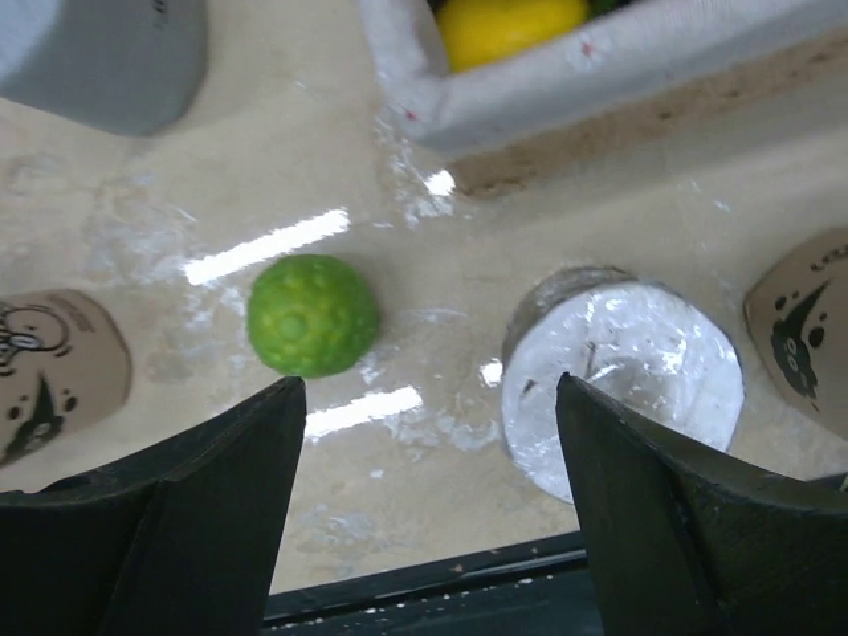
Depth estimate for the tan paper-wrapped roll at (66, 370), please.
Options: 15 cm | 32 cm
32 cm
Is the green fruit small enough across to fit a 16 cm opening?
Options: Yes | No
Yes
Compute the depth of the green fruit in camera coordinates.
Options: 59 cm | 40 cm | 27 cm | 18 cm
27 cm
